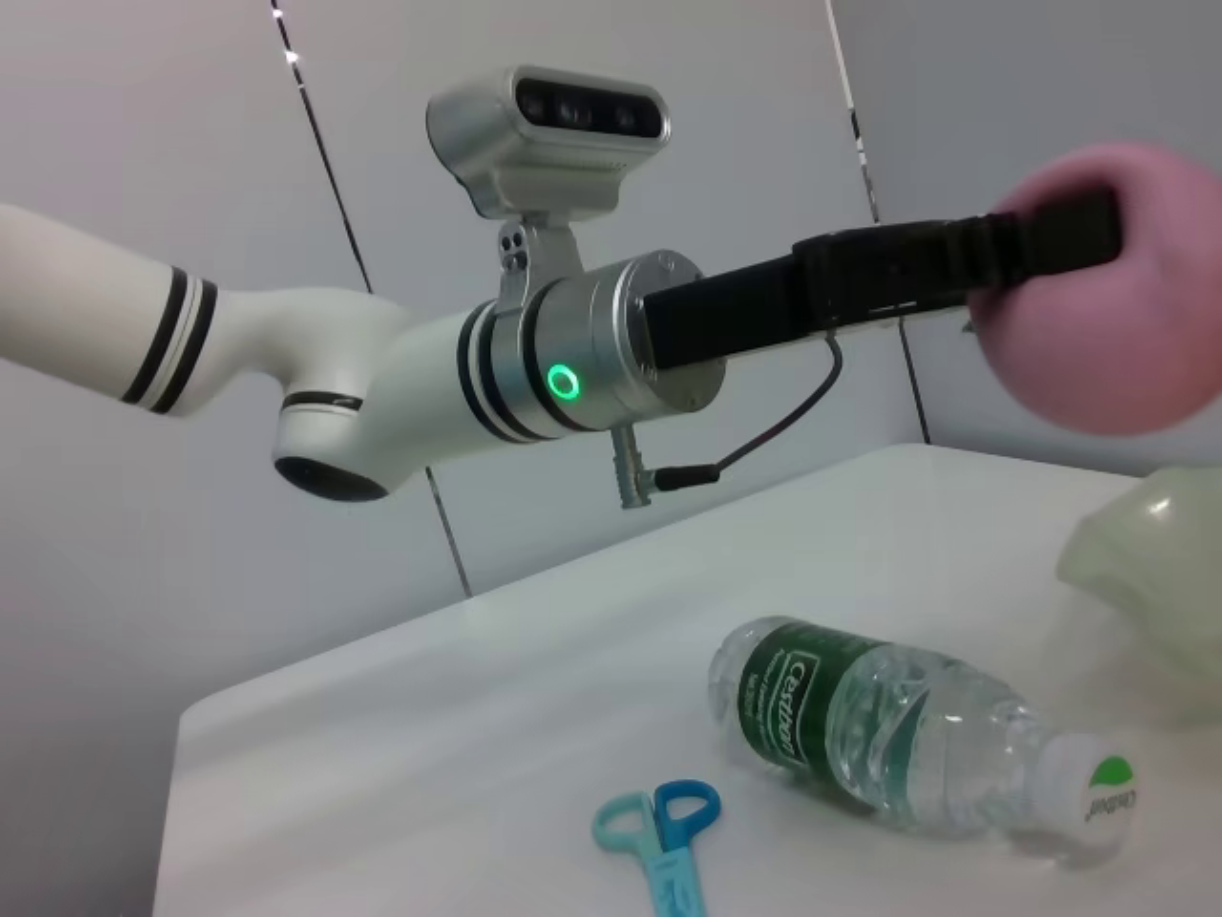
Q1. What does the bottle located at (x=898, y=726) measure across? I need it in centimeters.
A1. Close to 6.1 cm.

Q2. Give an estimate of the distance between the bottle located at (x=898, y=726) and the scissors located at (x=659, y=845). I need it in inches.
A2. 4.3 in

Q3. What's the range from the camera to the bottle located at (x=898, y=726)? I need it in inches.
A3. 15.9 in or so.

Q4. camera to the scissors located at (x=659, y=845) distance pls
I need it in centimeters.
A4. 45.0 cm from the camera.

